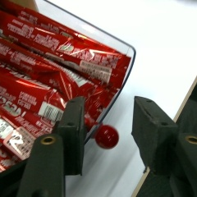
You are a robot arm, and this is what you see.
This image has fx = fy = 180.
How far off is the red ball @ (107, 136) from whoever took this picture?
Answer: 12.4cm.
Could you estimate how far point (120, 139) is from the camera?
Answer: 16.1cm.
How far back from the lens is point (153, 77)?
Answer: 19.6cm.
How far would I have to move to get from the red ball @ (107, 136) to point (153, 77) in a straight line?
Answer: 10.4cm.
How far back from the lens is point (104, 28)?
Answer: 25.1cm.
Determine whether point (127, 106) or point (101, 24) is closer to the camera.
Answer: Point (127, 106).
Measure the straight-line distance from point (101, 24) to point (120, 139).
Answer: 17.5cm.
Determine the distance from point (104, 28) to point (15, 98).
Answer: 17.5cm.
